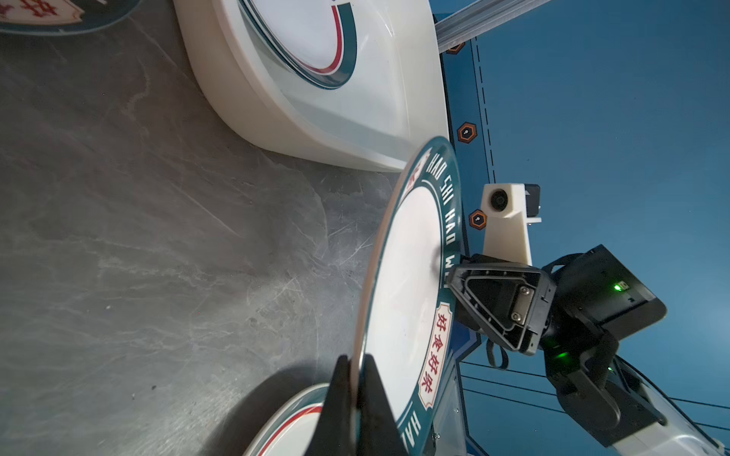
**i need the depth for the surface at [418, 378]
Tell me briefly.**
Roughly 17.7 centimeters from the viewpoint.

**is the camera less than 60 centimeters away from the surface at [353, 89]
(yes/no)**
Yes.

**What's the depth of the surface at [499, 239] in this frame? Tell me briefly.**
The camera is 25.1 centimeters from the surface at [499, 239].

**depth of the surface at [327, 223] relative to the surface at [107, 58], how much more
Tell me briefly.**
My estimate is 15.7 centimeters.

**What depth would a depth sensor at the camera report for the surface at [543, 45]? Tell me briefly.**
Depth: 51.8 centimeters.

